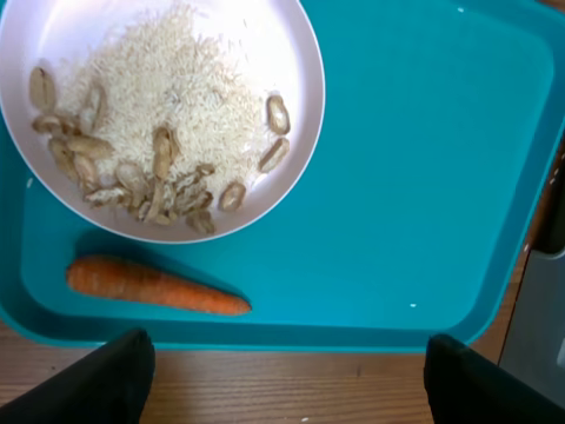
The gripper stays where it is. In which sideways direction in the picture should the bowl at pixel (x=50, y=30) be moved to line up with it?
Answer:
right
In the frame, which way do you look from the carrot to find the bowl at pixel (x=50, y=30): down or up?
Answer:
up
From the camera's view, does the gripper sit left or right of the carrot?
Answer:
right
